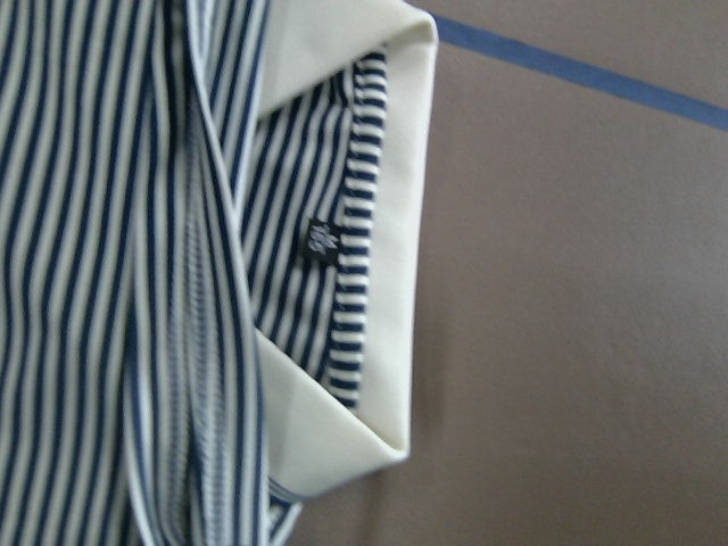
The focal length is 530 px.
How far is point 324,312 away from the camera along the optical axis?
18.5 cm

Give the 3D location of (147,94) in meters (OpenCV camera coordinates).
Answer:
(-0.071, -0.057, 0.171)

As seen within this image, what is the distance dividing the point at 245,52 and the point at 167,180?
51 millimetres

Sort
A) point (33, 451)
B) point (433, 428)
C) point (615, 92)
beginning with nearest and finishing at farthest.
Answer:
point (33, 451)
point (433, 428)
point (615, 92)

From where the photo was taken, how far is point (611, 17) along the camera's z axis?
230 millimetres

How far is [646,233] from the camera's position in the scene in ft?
0.750

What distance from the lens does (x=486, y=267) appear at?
8.23 inches

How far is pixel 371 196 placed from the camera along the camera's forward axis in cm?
18.9

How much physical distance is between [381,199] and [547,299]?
0.270 feet

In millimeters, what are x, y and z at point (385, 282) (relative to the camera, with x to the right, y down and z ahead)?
(7, 4, 190)

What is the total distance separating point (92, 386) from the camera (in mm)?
165

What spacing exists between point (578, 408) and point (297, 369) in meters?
0.119

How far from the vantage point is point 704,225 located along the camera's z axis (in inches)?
9.31

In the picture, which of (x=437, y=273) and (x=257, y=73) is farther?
(x=437, y=273)

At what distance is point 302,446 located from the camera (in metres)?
0.176

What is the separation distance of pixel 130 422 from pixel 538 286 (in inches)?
6.23

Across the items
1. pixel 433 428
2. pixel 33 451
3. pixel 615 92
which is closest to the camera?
pixel 33 451

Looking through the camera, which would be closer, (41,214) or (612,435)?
(41,214)

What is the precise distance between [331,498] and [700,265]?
188 millimetres

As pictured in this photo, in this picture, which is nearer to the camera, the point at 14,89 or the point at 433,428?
the point at 14,89

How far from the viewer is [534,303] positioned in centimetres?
21.4

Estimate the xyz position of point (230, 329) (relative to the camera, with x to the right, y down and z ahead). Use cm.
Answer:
(-4.4, 1.9, 17.1)

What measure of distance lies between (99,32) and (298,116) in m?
0.068
